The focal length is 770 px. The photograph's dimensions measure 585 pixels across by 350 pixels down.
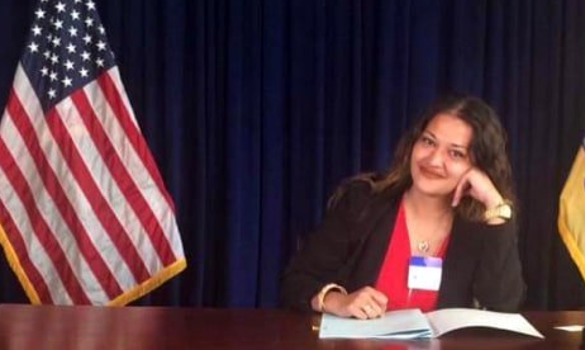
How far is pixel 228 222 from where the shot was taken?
2960 mm

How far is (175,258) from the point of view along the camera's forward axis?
279 centimetres

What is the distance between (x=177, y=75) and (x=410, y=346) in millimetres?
1773

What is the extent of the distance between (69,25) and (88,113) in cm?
33

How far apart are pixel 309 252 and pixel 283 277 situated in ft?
0.31

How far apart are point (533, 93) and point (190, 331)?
1.79 meters

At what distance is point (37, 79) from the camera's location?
279 centimetres

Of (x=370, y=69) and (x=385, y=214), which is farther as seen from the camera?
(x=370, y=69)

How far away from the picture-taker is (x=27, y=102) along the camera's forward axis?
2767mm

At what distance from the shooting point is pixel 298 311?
6.27 feet

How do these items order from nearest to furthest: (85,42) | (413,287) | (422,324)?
(422,324) < (413,287) < (85,42)

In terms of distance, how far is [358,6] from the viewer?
114 inches

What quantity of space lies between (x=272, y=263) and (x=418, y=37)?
1032 millimetres

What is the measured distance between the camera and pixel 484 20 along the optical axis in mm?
2860

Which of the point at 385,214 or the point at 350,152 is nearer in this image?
the point at 385,214

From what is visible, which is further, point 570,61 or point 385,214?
point 570,61

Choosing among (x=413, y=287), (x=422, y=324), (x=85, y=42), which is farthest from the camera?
(x=85, y=42)

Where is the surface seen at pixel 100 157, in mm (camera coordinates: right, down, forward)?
(-675, -62, 2782)

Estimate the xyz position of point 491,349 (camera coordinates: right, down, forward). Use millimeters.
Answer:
(387, 339, 1470)

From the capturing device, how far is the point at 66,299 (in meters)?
2.76

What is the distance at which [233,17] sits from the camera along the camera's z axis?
293 centimetres

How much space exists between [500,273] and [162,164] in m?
1.50

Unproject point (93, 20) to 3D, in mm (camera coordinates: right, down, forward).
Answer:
(-717, -557, 2826)
